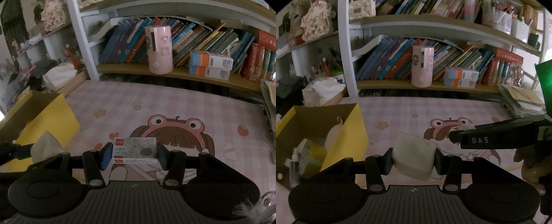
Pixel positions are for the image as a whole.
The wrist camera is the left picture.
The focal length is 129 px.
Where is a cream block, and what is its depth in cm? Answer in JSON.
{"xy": [45, 148], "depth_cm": 12.4}
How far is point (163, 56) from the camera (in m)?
0.366
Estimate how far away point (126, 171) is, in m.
0.237
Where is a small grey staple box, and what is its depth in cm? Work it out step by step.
Location: (135, 149)
Opposite edges: (134, 137), (134, 164)
Size in pixels = 164 - 137 = 27 px
True size ≈ 3.1 cm
Depth = focal length · true size / size in pixels = 129 · 3.1 / 27 = 14.8 cm
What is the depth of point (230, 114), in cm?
28.8
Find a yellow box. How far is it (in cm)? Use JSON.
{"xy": [51, 117], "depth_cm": 25.2}
